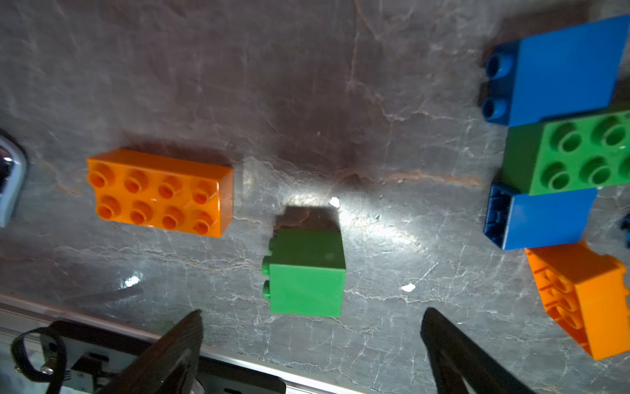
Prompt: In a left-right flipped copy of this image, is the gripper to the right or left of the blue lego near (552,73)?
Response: right

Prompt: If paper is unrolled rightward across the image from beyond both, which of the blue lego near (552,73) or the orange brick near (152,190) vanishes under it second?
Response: the blue lego

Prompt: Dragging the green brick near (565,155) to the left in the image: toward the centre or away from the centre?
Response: toward the centre

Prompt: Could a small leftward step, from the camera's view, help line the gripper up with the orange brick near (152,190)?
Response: yes

